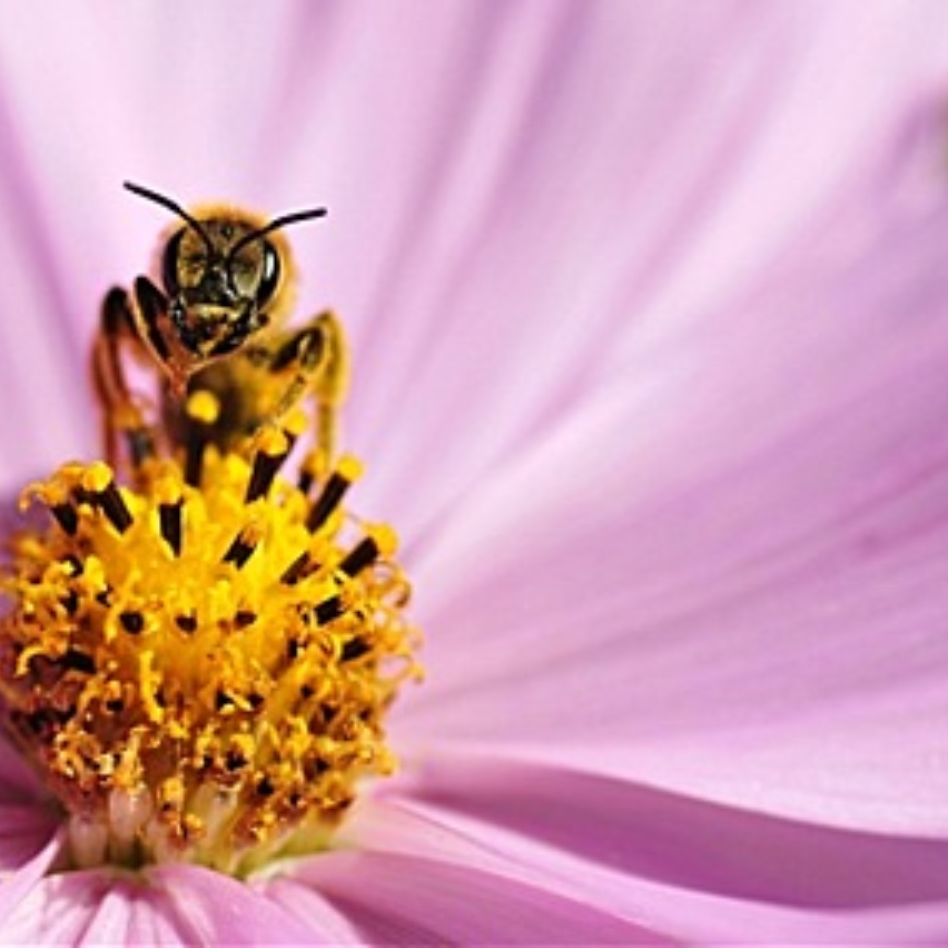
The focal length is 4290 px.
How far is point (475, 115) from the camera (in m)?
0.129
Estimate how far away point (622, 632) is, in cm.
11.4
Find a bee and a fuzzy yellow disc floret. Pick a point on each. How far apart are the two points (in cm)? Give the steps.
Bee: at (211, 342), depth ≈ 10.5 cm
Fuzzy yellow disc floret: at (198, 655), depth ≈ 10.6 cm
Difference in the image plane ≈ 0.8 cm
Depth difference = 10.6 − 10.5 = 0.1 cm
Total distance = √(difference in the image plane² + depth difference²) = √(0.8² + 0.1²) = 0.8 cm
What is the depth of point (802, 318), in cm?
12.2
